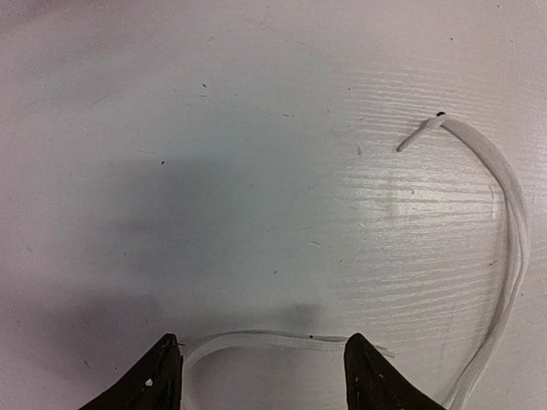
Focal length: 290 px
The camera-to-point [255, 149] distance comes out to 5 inches.
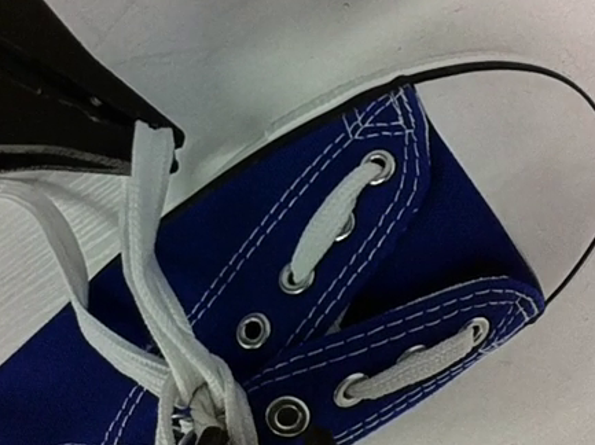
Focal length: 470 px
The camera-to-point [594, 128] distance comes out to 6 inches.
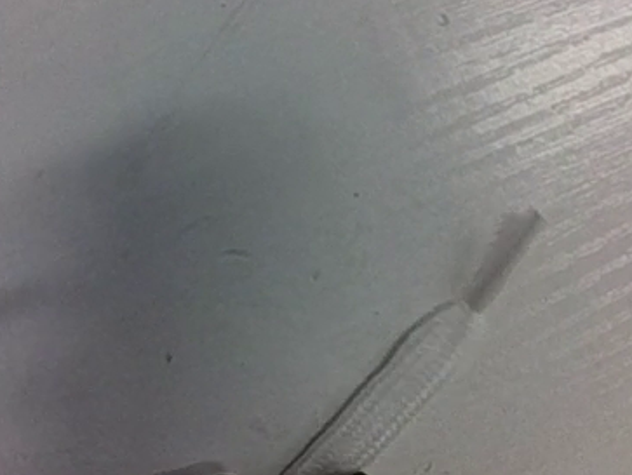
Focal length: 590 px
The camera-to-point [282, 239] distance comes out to 4 inches.
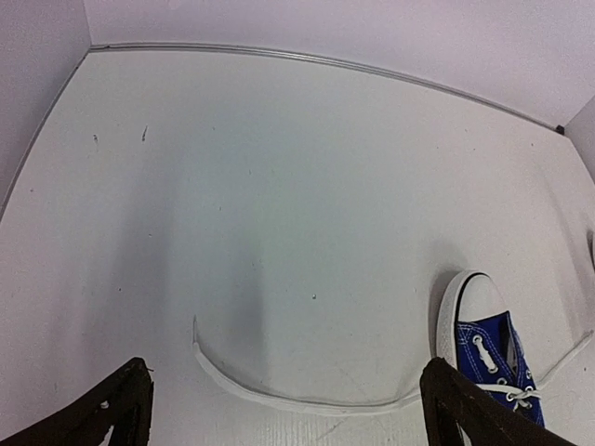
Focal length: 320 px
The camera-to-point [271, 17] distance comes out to 17 inches.
